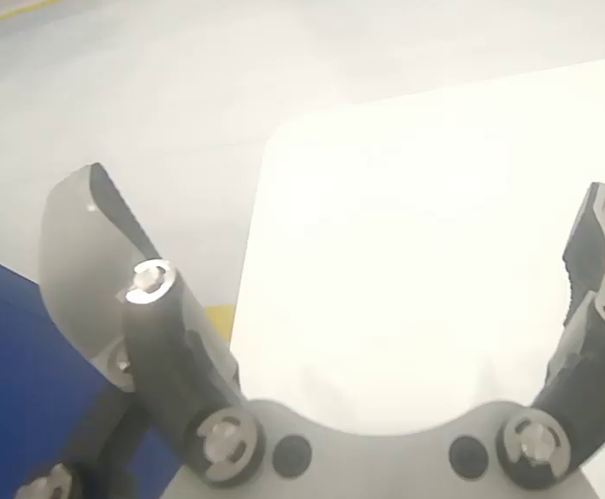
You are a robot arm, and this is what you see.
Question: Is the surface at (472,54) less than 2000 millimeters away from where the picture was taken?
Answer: yes

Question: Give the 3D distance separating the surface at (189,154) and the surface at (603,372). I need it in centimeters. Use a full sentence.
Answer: The actual distance between the surface at (189,154) and the surface at (603,372) is close to 172.4 centimeters.

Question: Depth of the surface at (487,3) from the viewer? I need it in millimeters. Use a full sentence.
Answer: Seen from the camera, the surface at (487,3) lies at a depth of 1507 millimeters.

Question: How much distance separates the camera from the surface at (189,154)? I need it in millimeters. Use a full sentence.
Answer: Measured from the camera, the surface at (189,154) is 1674 millimeters away.

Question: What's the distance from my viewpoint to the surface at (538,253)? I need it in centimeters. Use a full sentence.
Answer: Measured from the camera, the surface at (538,253) is 31.1 centimeters away.

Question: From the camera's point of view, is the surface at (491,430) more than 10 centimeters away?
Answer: no

